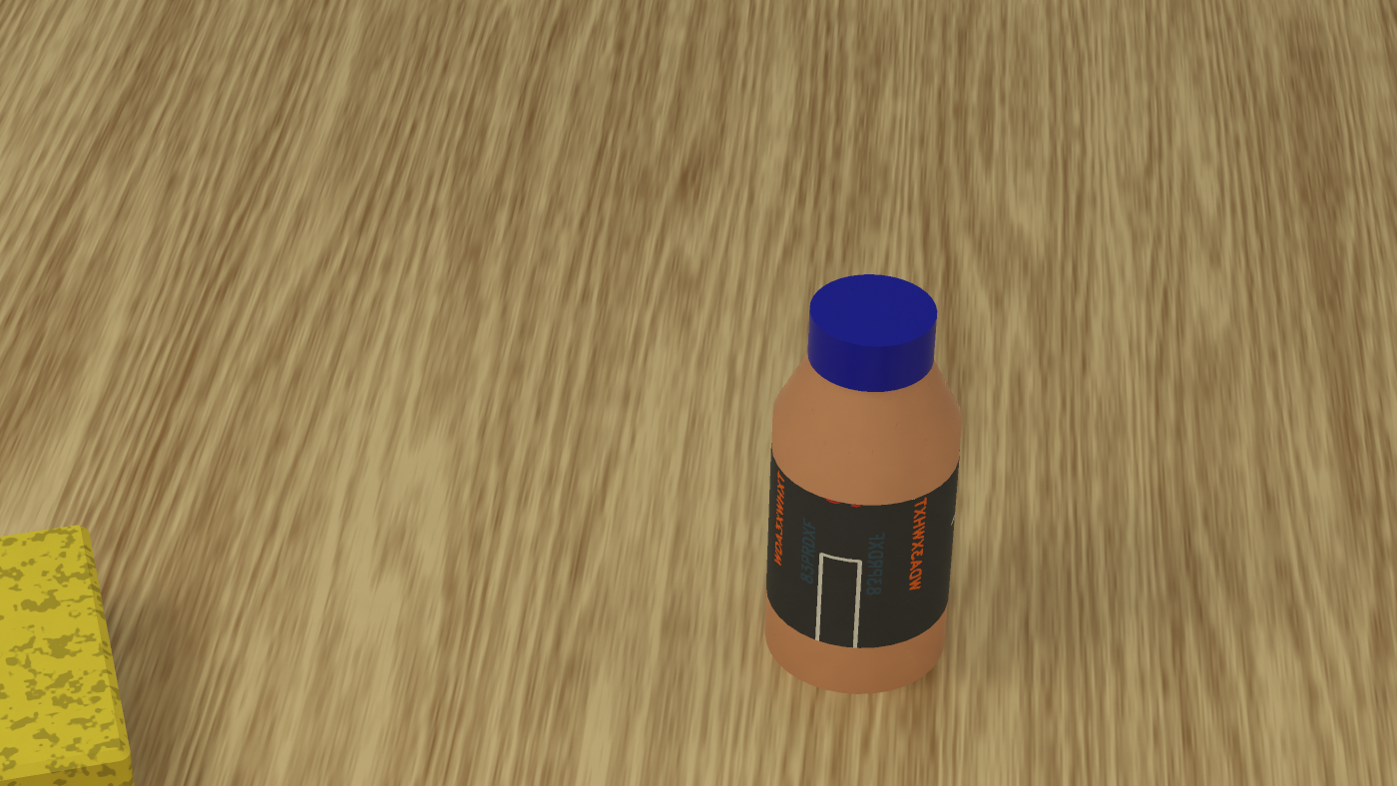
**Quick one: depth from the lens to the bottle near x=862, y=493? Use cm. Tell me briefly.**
Close to 75.5 centimetres.

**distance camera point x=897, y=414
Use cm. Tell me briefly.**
Roughly 75.0 centimetres.

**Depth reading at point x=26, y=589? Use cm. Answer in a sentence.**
Point x=26, y=589 sits about 77.2 centimetres away.

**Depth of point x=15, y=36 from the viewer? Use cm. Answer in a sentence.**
It's about 104.9 centimetres away.

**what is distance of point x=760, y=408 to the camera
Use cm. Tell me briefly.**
About 88.8 centimetres.

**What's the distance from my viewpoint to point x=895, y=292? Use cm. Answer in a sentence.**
I'd say 75.7 centimetres.

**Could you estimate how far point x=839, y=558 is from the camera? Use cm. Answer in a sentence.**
The camera is 76.7 centimetres from point x=839, y=558.

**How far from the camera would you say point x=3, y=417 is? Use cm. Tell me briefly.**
87.9 centimetres.

